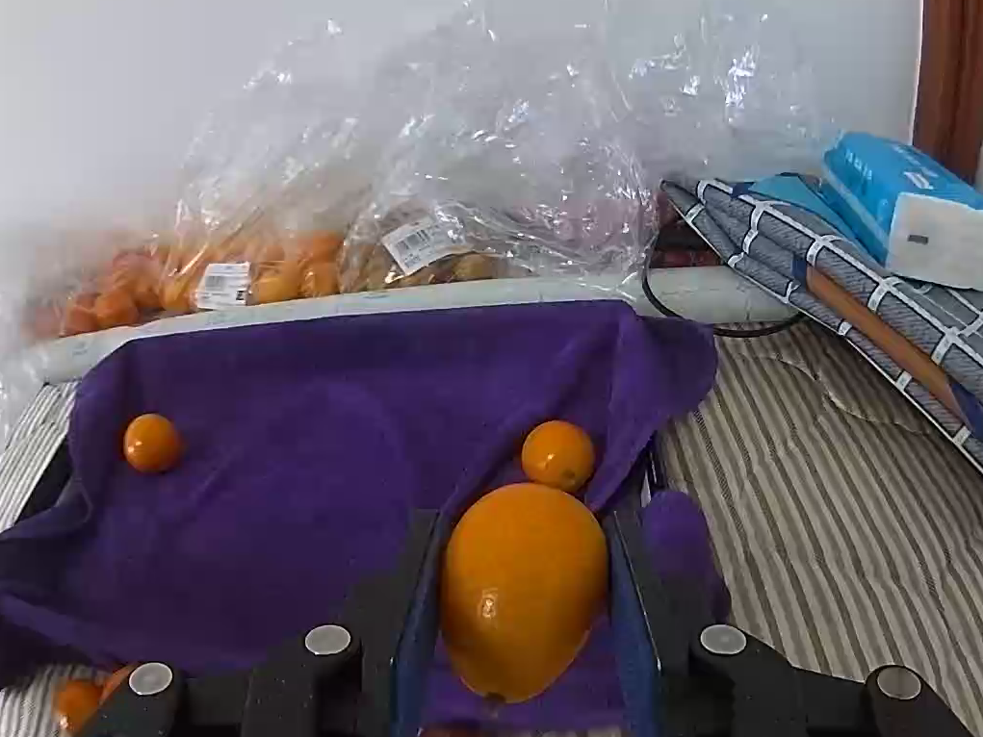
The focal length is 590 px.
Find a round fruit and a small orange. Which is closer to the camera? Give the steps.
Round fruit: pixel (77, 700), depth ≈ 16.1 cm
Small orange: pixel (558, 449), depth ≈ 24.6 cm
Depths: 16.1 < 24.6
Answer: round fruit
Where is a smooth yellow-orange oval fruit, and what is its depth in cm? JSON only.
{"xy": [521, 588], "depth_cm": 9.4}
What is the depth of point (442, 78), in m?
0.38
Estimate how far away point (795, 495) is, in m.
0.25
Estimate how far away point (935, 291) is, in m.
0.31
